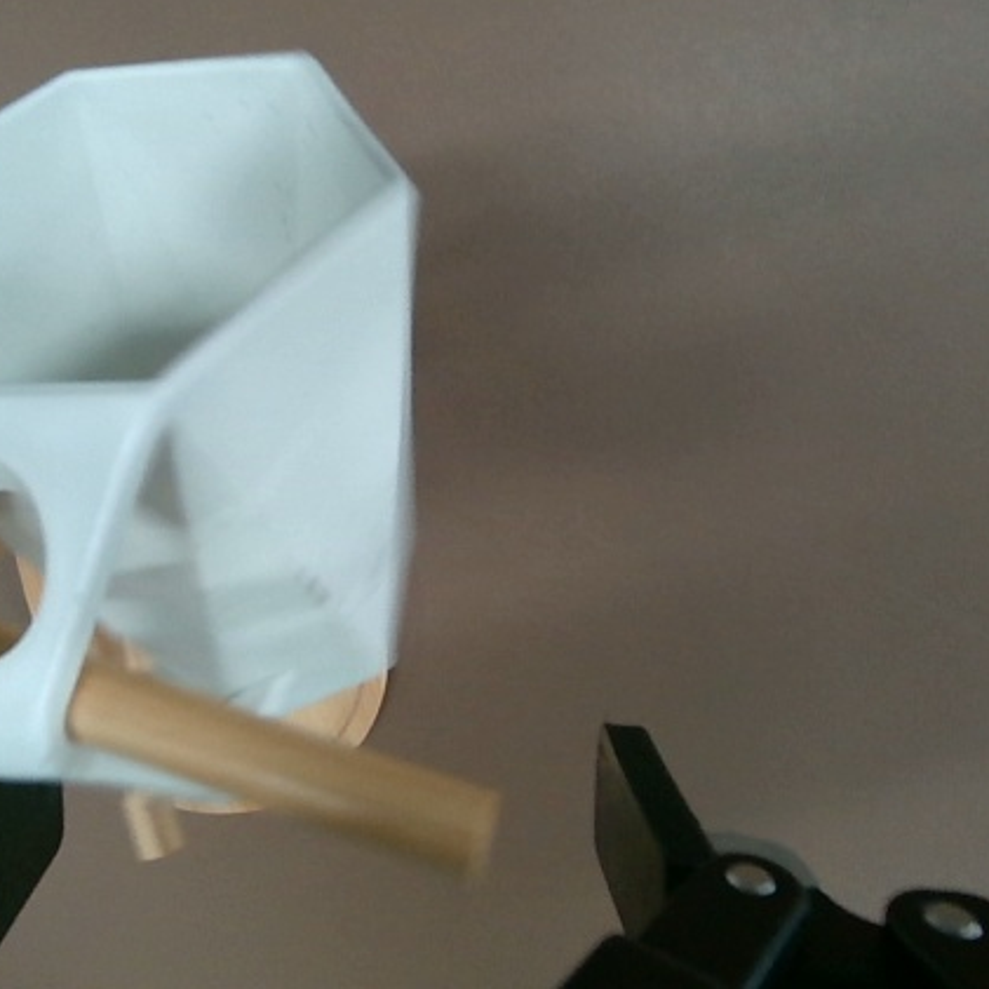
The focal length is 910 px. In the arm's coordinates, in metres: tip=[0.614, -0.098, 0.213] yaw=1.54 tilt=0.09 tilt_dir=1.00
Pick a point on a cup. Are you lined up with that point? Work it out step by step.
Cup: at (179, 379)
Going straight down, the gripper lands at: (320, 516)
Error right in the image ≈ -0.015 m
Error up in the image ≈ 0.077 m
Image right, in the arm's axes = (cos(yaw), sin(yaw)) = (cos(1.54), sin(1.54)) = (0.031, 1.000)
Image up, in the arm's axes = (-sin(yaw), cos(yaw)) = (-1.000, 0.031)
Move = error right * image right + error up * image up = -0.015 * (0.031, 1.000) + 0.077 * (-1.000, 0.031) = (-0.077, -0.013) m
New position = tip + move = (0.614, -0.098) + (-0.077, -0.013) = (0.537, -0.111) m
Length of the move = sqrt((-0.077)^2 + (-0.013)^2) = 0.078 m
Lined up (within 0.02 m)? 0.078 >= 0.02, so no
